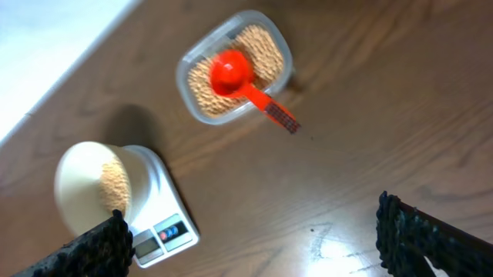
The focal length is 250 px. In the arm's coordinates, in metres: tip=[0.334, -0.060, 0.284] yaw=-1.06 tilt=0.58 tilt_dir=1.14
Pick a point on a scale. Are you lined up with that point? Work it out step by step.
Scale: at (163, 230)
Going straight down, the gripper lands at: (318, 167)
Gap right in the image ~ -0.268 m
Gap up in the image ~ -0.124 m
Image right, in the arm's axes = (cos(yaw), sin(yaw)) = (cos(-1.06), sin(-1.06)) = (0.489, -0.872)
Image up, in the arm's axes = (-sin(yaw), cos(yaw)) = (0.872, 0.489)
Move = gap right * image right + gap up * image up = -0.268 * (0.489, -0.872) + (-0.124) * (0.872, 0.489) = (-0.239, 0.173) m
Target = tip + move = (0.334, -0.060) + (-0.239, 0.173) = (0.095, 0.113) m
Length of the move = sqrt((-0.239)**2 + 0.173**2) = 0.295 m
Lined up (within 0.02 m)? 0.295 >= 0.02, so no
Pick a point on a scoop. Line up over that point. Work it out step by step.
Scoop: at (232, 69)
Going straight down, the gripper lands at: (318, 167)
Gap right in the image ~ -0.108 m
Gap up in the image ~ 0.137 m
Image right, in the arm's axes = (cos(yaw), sin(yaw)) = (cos(-1.06), sin(-1.06)) = (0.489, -0.872)
Image up, in the arm's axes = (-sin(yaw), cos(yaw)) = (0.872, 0.489)
Move = gap right * image right + gap up * image up = -0.108 * (0.489, -0.872) + 0.137 * (0.872, 0.489) = (0.067, 0.161) m
Target = tip + move = (0.334, -0.060) + (0.067, 0.161) = (0.401, 0.101) m
Length of the move = sqrt(0.067**2 + 0.161**2) = 0.174 m
Lined up before moving (within 0.02 m)? 0.174 >= 0.02, so no
